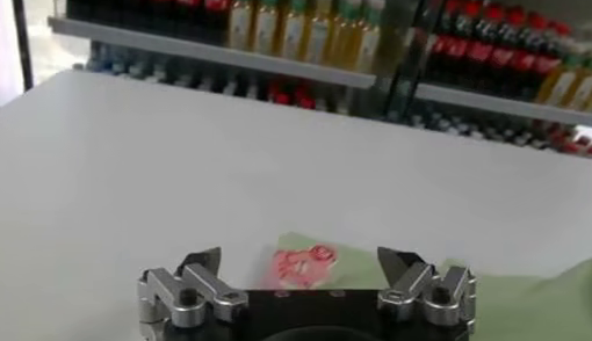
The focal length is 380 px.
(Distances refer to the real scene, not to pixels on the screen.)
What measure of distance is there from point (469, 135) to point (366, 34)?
0.554 meters

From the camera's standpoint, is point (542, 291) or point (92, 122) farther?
point (92, 122)

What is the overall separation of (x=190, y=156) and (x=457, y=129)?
1.117m

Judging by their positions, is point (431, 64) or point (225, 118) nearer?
point (225, 118)

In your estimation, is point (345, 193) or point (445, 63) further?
point (445, 63)

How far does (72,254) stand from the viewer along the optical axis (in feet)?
0.861

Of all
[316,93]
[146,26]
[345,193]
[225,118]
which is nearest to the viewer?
[345,193]

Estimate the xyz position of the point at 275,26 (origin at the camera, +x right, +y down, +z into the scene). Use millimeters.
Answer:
(-57, -396, 1041)

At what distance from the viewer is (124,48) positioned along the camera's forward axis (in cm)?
120.6

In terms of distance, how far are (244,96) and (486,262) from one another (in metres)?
0.963

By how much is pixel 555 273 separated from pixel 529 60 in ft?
3.232

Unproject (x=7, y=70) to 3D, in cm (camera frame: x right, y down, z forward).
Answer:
(-129.1, -44.8, 163.2)

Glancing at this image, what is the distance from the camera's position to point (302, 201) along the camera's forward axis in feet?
1.250

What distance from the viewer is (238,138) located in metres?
0.461

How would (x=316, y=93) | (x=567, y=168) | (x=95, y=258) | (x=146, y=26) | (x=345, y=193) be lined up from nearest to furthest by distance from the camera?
(x=95, y=258), (x=345, y=193), (x=567, y=168), (x=146, y=26), (x=316, y=93)

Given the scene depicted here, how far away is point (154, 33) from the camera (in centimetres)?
100.3

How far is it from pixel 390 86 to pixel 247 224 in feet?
2.713

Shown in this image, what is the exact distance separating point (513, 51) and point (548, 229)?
34.86 inches

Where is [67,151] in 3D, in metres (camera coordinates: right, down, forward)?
(-0.223, -0.019, 0.362)

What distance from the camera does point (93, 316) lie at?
229 millimetres

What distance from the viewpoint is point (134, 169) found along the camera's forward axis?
361mm

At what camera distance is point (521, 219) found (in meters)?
0.447

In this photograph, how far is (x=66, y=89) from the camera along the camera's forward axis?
1.534 ft
